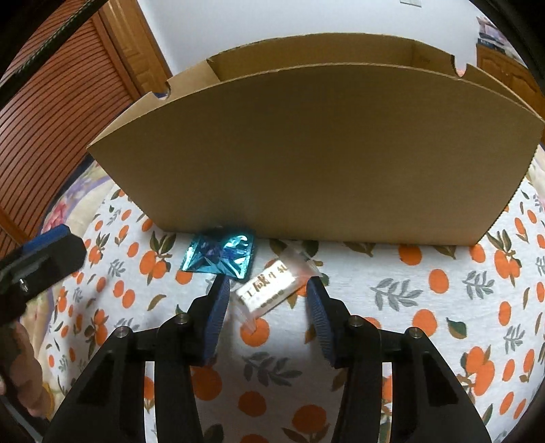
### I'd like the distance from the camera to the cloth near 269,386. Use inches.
4.1

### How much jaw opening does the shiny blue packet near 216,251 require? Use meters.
0.037

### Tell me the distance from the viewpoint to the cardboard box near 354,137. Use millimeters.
75

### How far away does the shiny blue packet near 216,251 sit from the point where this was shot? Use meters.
0.161

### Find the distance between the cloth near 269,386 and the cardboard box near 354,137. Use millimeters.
145

